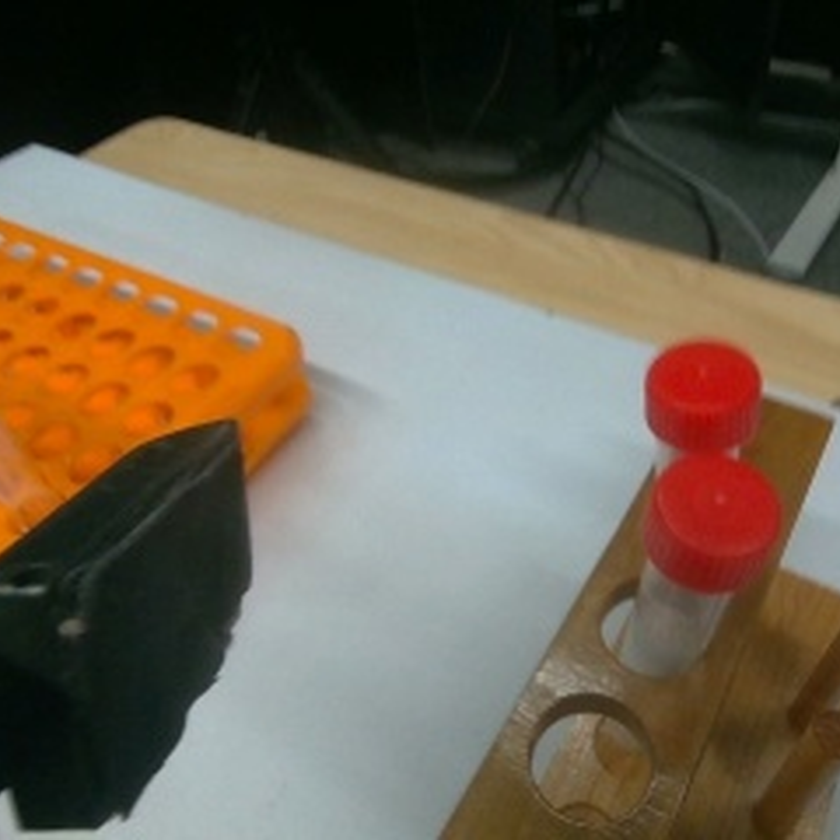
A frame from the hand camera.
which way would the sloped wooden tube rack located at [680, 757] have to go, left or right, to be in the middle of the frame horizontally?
left
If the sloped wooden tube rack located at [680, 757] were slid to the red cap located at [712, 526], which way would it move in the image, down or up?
up
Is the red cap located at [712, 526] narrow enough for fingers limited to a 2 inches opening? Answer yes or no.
Yes
